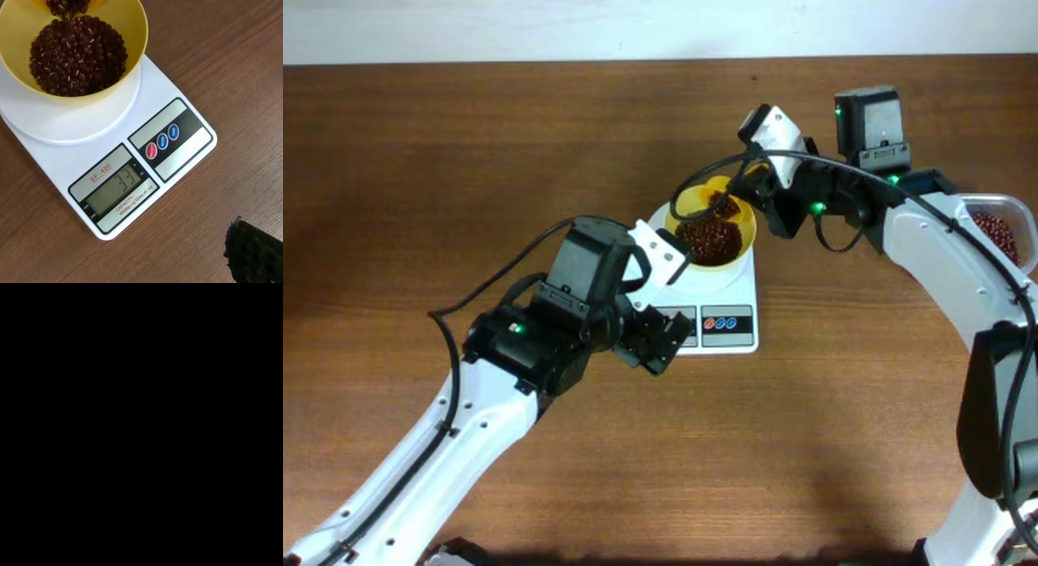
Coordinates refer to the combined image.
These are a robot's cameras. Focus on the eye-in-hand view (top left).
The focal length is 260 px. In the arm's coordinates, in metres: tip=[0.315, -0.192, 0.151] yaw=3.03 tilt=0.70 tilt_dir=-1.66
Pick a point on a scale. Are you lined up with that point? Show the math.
Scale: at (50, 160)
Spot straight below the gripper: (115, 217)
Error right in the picture ~ -0.060 m
Error up in the picture ~ 0.051 m
Picture right, in the arm's axes = (cos(yaw), sin(yaw)) = (cos(3.03), sin(3.03)) = (-0.994, 0.111)
Picture up, in the arm's axes = (-sin(yaw), cos(yaw)) = (-0.111, -0.994)
Move = error right * picture right + error up * picture up = -0.060 * (-0.994, 0.111) + 0.051 * (-0.111, -0.994) = (0.054, -0.057) m
Goal = tip + move = (0.315, -0.192) + (0.054, -0.057) = (0.369, -0.249) m
Length of the move = sqrt(0.054**2 + (-0.057)**2) = 0.079 m
Lined up (within 0.02 m)? 0.079 >= 0.02, so no
